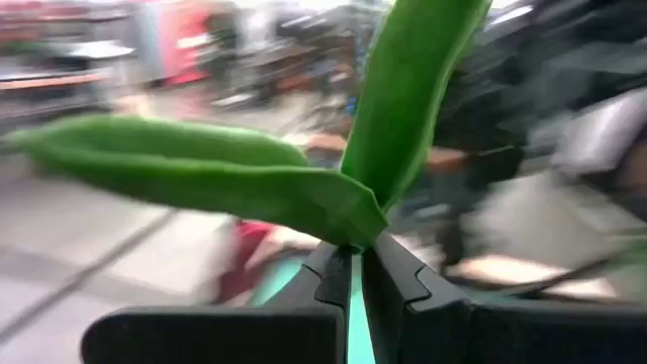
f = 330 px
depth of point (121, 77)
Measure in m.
Around 3.80 m.
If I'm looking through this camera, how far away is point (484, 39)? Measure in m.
The depth is 0.22 m.
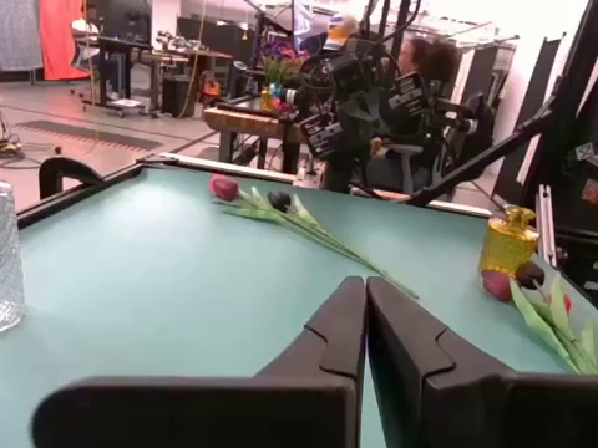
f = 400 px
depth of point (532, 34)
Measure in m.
Around 3.58 m.
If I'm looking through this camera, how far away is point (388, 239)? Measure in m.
The depth is 0.63 m.
